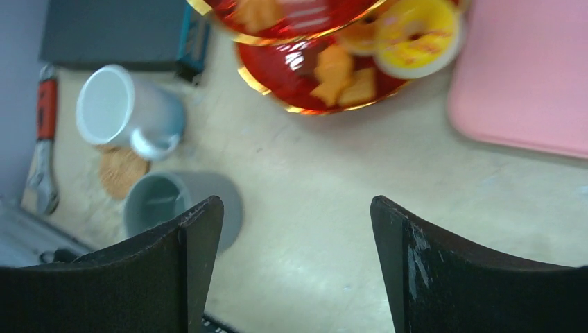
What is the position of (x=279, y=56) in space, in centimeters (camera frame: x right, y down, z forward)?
(-2.3, -12.9, 33.9)

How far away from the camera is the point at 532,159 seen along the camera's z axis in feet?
0.83

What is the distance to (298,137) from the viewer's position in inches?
13.25

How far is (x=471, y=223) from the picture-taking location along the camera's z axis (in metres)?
0.27

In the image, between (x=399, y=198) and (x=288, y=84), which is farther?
(x=288, y=84)

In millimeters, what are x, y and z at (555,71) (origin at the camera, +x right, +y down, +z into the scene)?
(216, -85, 251)

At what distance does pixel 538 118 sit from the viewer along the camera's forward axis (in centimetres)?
25.3

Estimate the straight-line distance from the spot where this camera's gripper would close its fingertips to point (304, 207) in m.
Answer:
0.18

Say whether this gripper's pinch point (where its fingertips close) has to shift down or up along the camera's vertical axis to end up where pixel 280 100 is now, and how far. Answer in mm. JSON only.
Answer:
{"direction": "up", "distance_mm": 88}

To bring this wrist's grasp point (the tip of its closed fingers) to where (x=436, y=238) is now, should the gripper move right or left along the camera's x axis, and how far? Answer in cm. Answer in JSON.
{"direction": "right", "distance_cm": 4.3}

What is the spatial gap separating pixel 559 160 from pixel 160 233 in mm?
302

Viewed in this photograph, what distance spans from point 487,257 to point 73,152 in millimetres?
584

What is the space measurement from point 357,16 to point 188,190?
0.723ft

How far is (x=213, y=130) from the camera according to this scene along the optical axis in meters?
0.38

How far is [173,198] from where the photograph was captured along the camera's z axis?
13.56 inches

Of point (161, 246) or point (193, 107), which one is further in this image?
point (193, 107)

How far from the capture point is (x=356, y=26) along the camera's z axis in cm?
27.1

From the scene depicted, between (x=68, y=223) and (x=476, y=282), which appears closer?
(x=476, y=282)

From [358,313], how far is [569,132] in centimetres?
24.4

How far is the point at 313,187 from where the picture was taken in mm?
325

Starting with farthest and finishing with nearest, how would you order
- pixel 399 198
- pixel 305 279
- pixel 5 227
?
1. pixel 5 227
2. pixel 305 279
3. pixel 399 198

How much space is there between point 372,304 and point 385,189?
0.11 metres

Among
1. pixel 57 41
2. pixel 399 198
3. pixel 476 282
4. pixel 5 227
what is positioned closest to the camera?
pixel 476 282

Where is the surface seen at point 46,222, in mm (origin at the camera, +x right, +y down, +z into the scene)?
(-421, 85, 495)

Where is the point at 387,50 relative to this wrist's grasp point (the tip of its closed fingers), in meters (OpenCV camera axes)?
(0.074, -0.114, 0.098)

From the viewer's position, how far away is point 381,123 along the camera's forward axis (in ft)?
0.99

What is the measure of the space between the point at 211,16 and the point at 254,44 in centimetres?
4.5
